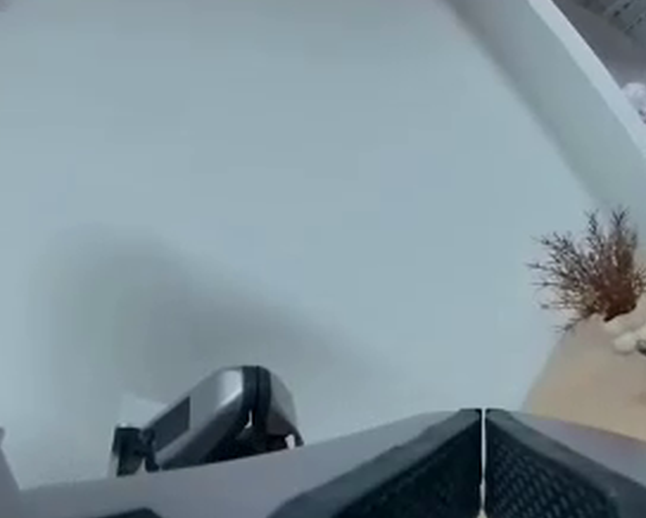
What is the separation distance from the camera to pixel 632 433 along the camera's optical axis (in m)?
0.343

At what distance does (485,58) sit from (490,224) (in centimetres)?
88.1

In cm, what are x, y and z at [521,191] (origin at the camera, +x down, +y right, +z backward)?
(-21.3, 59.8, -98.6)

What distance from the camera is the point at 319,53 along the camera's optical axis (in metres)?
0.898

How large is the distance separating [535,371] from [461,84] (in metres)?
0.973

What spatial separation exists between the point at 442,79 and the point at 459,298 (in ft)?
2.502

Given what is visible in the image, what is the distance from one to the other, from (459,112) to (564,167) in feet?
1.787

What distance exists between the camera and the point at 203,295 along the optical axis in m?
0.590

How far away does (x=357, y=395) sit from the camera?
597mm

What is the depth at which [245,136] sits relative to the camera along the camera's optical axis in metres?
0.726

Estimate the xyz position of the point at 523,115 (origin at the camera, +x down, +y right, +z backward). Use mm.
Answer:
(-583, 751, -1201)

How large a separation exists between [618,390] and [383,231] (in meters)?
0.545

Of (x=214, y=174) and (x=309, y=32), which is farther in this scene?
(x=309, y=32)

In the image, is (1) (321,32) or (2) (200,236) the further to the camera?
(1) (321,32)

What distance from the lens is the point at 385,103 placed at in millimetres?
916

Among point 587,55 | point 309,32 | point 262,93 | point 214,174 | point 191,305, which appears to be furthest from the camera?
point 587,55

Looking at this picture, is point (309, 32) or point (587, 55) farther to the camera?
point (587, 55)

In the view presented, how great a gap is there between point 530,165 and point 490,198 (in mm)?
328

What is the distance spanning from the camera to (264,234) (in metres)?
0.664

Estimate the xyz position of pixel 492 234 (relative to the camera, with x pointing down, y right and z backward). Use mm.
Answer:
(-63, 429, -862)

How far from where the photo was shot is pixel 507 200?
93.9 centimetres

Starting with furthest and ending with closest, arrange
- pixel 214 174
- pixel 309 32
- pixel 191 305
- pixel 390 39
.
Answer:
pixel 390 39 → pixel 309 32 → pixel 214 174 → pixel 191 305

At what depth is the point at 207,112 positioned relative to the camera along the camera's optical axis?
0.715 meters
